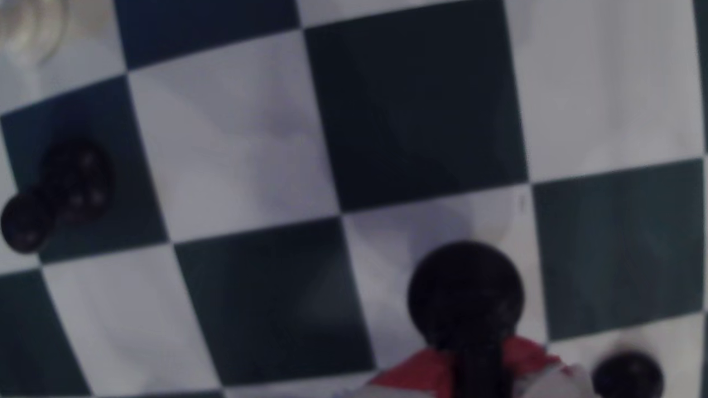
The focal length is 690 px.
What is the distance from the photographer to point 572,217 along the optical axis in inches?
5.24

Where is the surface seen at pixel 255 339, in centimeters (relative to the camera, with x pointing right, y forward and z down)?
(-2.2, 14.7, 3.1)

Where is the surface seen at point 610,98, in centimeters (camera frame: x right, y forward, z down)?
(4.9, 12.4, -2.0)

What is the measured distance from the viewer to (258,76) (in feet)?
0.419

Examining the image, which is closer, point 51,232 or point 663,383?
point 51,232

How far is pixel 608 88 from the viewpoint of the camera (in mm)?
124

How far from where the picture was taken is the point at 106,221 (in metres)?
0.140

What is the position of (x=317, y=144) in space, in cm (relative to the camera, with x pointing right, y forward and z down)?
(-0.7, 13.1, -1.0)

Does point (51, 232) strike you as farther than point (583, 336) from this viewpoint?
No

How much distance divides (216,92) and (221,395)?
0.232 ft

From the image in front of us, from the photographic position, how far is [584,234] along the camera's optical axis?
0.134m

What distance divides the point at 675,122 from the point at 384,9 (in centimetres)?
6.1

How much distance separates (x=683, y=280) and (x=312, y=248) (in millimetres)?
80

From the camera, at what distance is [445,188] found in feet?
0.436

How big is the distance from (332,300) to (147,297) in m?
0.042

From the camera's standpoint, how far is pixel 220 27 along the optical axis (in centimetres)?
12.5

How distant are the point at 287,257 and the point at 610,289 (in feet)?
0.223

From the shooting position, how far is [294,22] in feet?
0.407

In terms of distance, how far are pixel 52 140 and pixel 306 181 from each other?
0.058 m

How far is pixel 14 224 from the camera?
109mm
